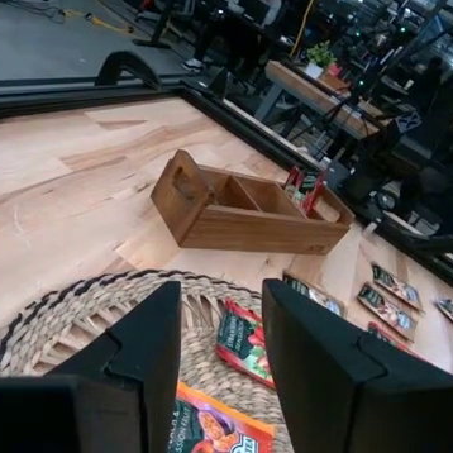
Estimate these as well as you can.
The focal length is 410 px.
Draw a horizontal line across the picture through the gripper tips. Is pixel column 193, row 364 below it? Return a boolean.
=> true
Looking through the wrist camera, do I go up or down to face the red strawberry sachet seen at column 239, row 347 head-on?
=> down
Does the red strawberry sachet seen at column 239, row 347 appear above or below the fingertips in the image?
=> below
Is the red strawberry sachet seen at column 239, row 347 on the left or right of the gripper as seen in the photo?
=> right
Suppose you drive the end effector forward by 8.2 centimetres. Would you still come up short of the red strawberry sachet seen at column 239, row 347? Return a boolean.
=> true
